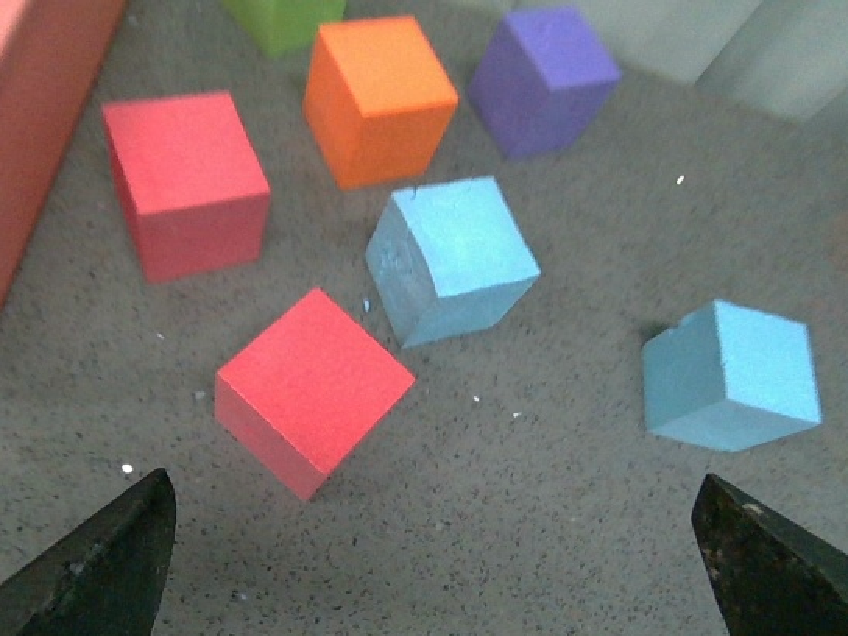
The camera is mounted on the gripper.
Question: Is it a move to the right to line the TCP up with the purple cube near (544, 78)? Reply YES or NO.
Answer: YES

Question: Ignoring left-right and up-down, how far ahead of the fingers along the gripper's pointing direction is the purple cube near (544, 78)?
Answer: ~322 millimetres

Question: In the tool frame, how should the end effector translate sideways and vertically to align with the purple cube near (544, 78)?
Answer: 91 millimetres right / 41 millimetres up

